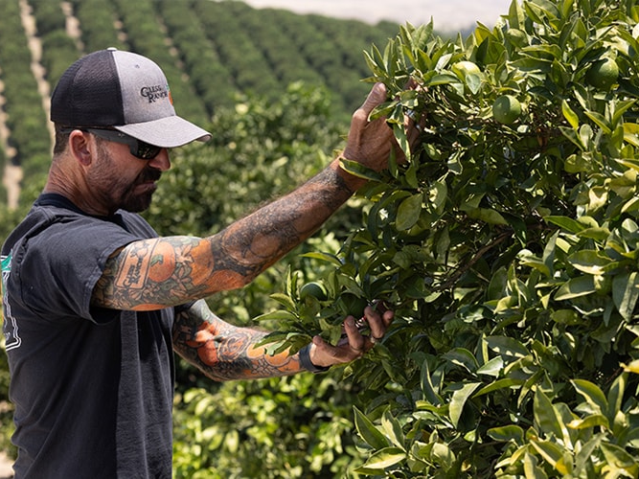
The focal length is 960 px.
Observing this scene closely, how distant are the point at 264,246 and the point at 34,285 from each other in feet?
1.91

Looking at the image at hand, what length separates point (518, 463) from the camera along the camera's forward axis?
1.44 metres

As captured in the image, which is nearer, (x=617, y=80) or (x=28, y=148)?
(x=617, y=80)

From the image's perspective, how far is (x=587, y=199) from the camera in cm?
164

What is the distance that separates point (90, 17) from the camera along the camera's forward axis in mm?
42205

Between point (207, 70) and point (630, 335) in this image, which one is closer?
point (630, 335)

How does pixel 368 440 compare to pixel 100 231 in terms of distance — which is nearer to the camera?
pixel 368 440

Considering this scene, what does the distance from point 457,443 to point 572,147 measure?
602 mm

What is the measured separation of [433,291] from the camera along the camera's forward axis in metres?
1.95

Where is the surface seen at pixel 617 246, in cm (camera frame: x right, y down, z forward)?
(43, 1, 139)

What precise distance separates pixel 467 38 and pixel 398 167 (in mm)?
313

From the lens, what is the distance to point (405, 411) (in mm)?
1837

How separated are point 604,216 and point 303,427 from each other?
9.94 ft

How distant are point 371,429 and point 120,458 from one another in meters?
0.91

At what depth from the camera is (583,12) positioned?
73.9 inches

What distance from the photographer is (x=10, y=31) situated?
41.4 m

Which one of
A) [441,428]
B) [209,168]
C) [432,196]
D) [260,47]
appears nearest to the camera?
[441,428]

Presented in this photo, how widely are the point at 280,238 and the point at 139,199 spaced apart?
1.79 ft

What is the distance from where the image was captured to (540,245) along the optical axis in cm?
189

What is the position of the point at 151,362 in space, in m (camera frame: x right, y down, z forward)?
(-0.43, 0.32, 2.49)

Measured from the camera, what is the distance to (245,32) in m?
43.7

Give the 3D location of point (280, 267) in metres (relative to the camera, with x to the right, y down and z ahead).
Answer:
(-0.20, 0.14, 4.87)

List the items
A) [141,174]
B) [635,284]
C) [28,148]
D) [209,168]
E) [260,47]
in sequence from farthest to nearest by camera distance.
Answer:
[260,47] > [28,148] > [209,168] > [141,174] > [635,284]
